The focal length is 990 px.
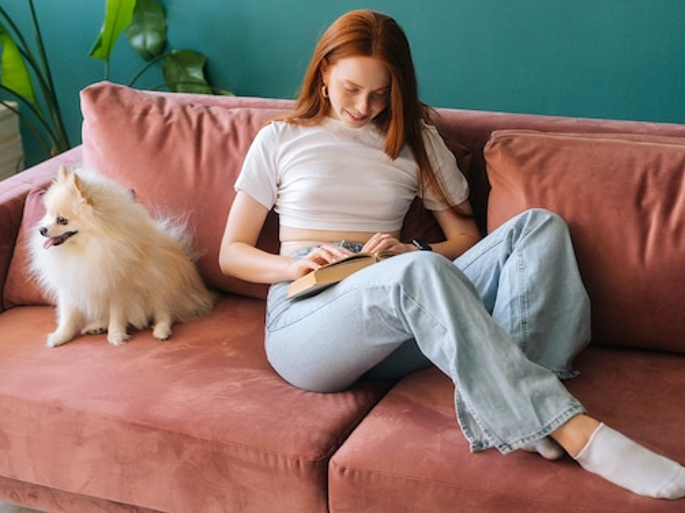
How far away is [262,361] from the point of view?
2.06 m

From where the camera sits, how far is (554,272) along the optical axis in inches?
73.5

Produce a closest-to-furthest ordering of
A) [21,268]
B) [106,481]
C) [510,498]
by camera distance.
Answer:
[510,498] → [106,481] → [21,268]

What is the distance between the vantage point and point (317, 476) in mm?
1731

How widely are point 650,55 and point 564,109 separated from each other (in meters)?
0.30

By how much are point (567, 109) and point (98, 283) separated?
162 cm

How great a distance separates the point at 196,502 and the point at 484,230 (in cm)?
90

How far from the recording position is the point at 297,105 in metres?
2.20

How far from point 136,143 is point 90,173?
19cm

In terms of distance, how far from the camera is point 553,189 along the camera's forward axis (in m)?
2.02

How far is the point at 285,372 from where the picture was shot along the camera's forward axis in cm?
194

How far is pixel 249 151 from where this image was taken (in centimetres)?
218

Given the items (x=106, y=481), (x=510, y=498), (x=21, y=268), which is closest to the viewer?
(x=510, y=498)

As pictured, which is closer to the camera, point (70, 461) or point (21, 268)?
point (70, 461)

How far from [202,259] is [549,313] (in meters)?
0.85

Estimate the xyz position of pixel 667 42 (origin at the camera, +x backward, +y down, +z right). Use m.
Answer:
(-2.88, -0.63, 0.96)

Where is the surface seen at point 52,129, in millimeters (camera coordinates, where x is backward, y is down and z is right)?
(-3688, -469, -1073)

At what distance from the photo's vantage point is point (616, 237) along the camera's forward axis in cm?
197

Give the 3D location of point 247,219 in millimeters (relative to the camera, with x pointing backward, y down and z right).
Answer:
(-2152, -80, -207)

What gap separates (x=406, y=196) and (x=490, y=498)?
0.77 m

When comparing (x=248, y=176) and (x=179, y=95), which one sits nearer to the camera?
(x=248, y=176)

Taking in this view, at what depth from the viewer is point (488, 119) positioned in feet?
7.47

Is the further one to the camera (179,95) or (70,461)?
(179,95)
